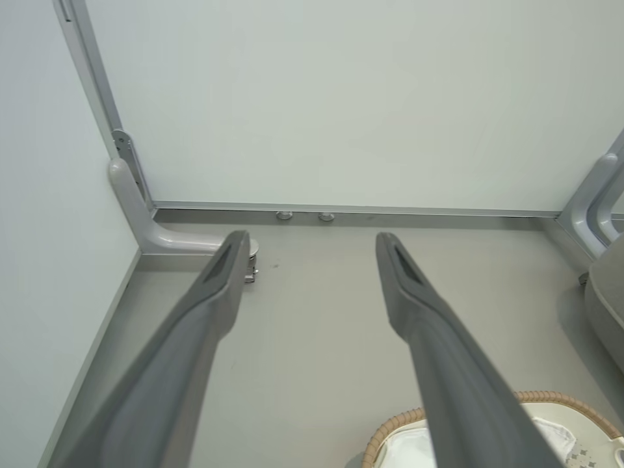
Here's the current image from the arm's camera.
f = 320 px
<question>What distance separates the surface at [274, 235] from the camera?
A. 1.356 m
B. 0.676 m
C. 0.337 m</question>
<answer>B</answer>
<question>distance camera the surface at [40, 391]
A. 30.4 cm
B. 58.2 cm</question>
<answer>A</answer>
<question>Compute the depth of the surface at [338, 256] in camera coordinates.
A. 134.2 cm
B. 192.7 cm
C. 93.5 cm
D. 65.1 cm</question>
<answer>D</answer>
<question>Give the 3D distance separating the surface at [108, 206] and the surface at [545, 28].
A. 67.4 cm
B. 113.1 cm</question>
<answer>A</answer>
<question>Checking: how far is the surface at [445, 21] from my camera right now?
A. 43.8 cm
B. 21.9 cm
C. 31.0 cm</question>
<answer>A</answer>
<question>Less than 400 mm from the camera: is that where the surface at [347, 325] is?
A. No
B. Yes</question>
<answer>A</answer>
